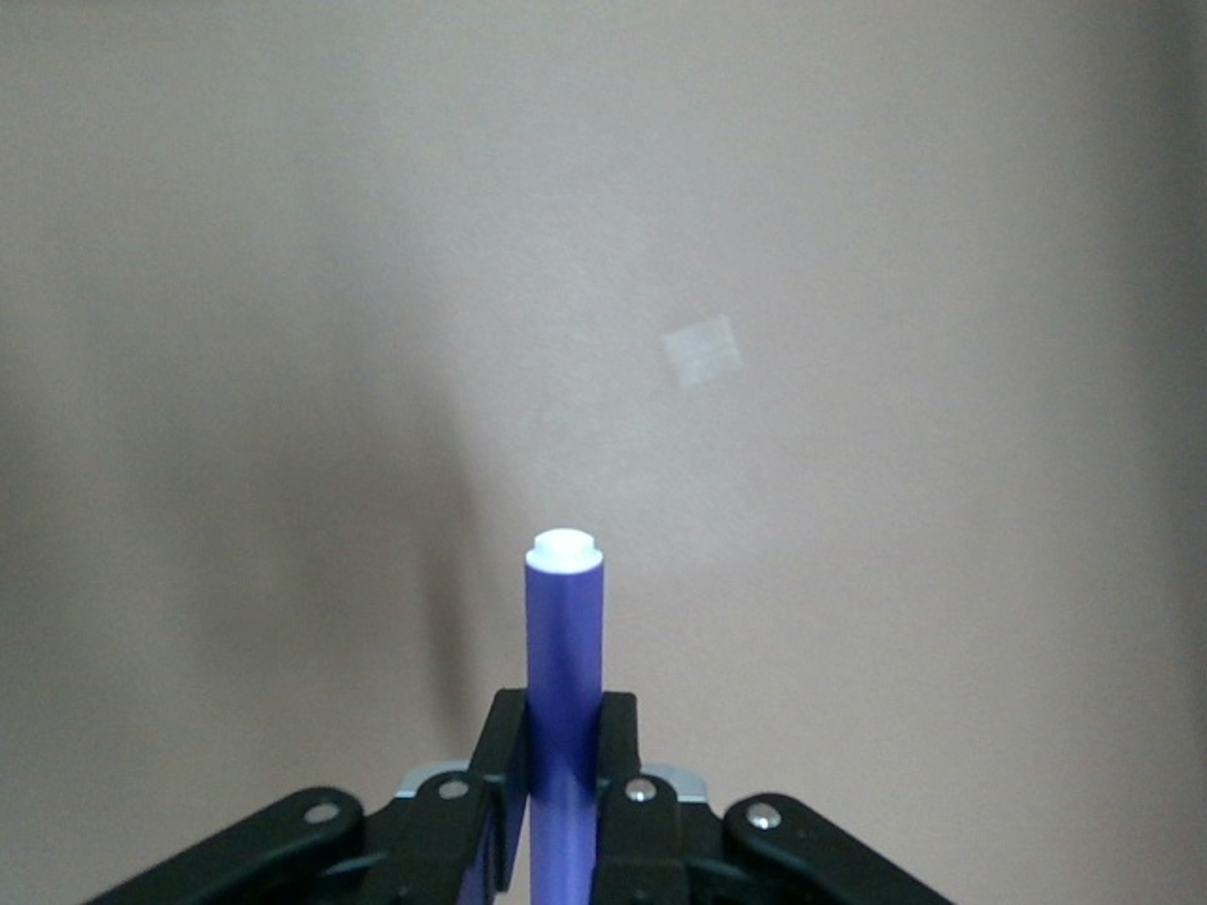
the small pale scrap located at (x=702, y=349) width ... 2.9cm
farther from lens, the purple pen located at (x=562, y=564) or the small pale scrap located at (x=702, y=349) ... the small pale scrap
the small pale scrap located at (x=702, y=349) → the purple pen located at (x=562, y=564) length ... 18.9cm
